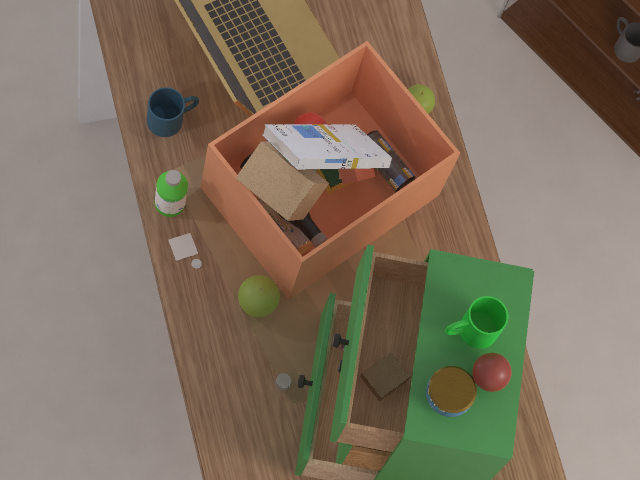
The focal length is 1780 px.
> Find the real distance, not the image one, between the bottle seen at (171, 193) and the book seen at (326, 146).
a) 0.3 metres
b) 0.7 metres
a)
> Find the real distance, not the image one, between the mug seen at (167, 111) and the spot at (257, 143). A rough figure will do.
0.2 metres
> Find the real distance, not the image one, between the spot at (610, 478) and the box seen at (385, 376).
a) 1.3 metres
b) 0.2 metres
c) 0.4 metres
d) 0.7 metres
a)
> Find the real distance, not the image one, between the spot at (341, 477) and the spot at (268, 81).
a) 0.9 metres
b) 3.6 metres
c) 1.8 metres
a)
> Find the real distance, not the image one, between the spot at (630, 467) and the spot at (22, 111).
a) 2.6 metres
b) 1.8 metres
b)
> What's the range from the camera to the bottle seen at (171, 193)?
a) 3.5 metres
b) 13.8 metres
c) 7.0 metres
a)
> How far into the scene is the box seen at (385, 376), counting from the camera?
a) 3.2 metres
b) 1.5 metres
a)
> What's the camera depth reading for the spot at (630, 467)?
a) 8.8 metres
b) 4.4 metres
b)
